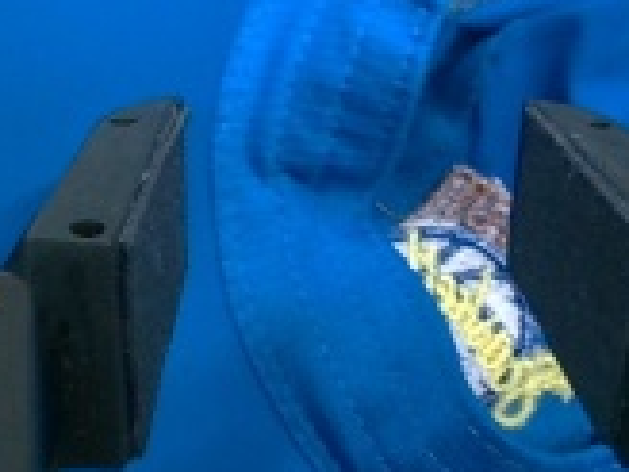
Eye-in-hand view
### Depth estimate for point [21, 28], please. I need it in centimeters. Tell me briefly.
Point [21, 28] appears at a camera distance of 11 cm.

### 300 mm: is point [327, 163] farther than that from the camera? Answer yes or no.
No.

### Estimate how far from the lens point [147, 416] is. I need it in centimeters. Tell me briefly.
The estimated depth of point [147, 416] from the camera is 9 cm.

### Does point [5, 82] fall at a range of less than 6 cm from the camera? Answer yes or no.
No.

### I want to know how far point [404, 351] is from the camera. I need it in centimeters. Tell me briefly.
From the lens, point [404, 351] is about 13 cm away.

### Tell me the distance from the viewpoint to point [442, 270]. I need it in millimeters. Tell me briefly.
Point [442, 270] has a depth from the camera of 140 mm.

